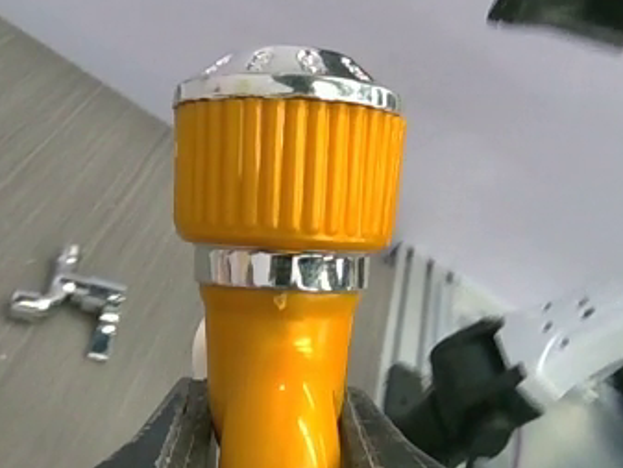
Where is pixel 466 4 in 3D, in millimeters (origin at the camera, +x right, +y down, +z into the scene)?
(147, -216, 716)

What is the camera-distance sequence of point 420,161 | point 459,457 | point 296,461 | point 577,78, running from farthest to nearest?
point 420,161, point 577,78, point 459,457, point 296,461

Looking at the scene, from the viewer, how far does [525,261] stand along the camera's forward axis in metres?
0.85

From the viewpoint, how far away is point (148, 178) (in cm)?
71.4

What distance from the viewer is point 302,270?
112mm

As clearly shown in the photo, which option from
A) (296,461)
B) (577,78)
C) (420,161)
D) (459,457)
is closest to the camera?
(296,461)

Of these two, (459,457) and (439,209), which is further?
(439,209)

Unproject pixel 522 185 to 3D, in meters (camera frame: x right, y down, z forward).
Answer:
(0.230, -0.051, 0.807)

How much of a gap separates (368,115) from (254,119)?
18 millimetres

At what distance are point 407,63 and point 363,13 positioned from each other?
0.218 feet

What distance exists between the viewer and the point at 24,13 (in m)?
0.80

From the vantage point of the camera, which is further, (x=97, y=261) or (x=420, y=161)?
(x=420, y=161)

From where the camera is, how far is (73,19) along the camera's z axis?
0.80 meters

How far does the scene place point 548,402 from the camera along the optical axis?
528mm

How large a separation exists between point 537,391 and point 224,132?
18.48 inches

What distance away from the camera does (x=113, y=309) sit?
1.787 ft

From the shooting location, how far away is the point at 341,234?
11.1 cm

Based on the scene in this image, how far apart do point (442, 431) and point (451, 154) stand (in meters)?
0.34

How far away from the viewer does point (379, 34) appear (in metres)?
0.75

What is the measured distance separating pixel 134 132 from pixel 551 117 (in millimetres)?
427

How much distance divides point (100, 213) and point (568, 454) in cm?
54.6

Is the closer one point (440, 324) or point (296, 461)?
point (296, 461)

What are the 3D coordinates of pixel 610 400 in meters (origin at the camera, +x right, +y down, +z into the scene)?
(0.375, 0.209, 0.901)
